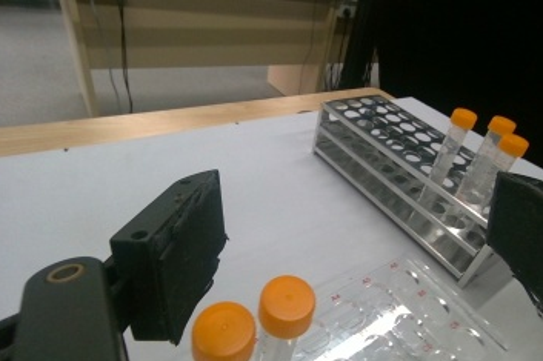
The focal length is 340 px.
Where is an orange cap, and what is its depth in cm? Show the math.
Position in the image: (225, 324)
Endpoints: (193, 334), (254, 334)
Apparent size = 254 - 193 = 61 px
Real size ~ 1.9 cm
Depth = focal length * real size / apparent size = 340 * 1.9 / 61 = 10.6 cm
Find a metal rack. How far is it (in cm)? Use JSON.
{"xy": [379, 145], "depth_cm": 34.7}
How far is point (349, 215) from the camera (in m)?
0.36
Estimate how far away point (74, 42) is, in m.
1.30
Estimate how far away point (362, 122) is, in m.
0.38
